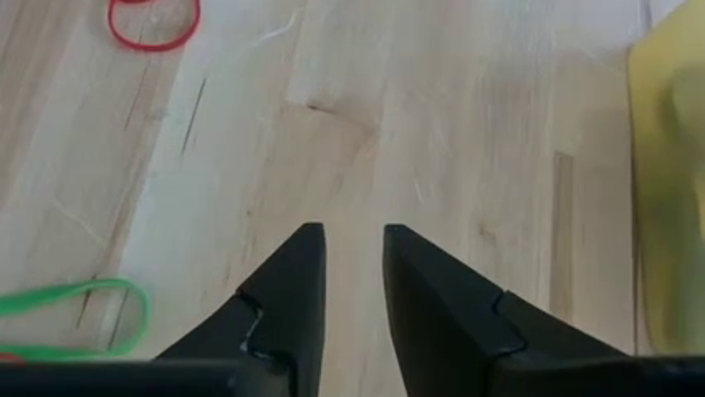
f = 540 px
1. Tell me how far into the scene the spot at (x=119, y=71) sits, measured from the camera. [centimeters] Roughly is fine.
21
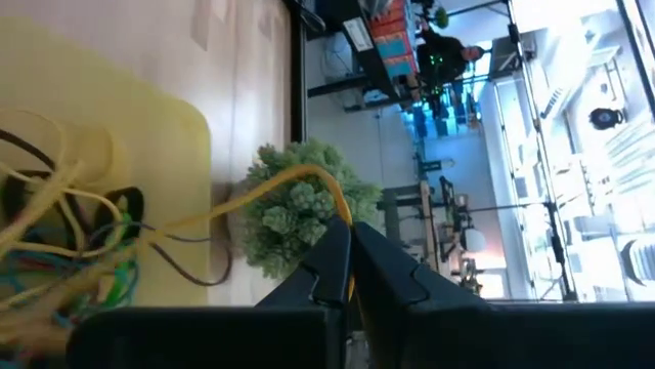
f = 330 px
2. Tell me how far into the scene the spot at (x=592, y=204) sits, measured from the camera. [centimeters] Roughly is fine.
357
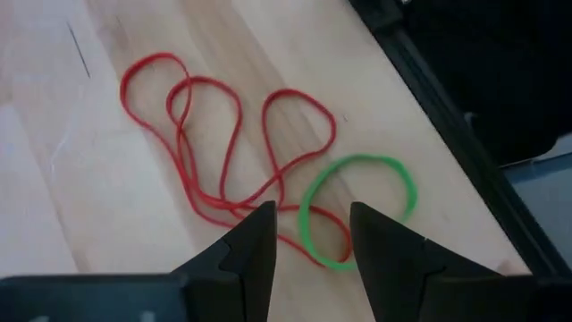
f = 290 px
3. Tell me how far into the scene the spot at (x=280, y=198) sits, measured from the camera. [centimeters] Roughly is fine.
14
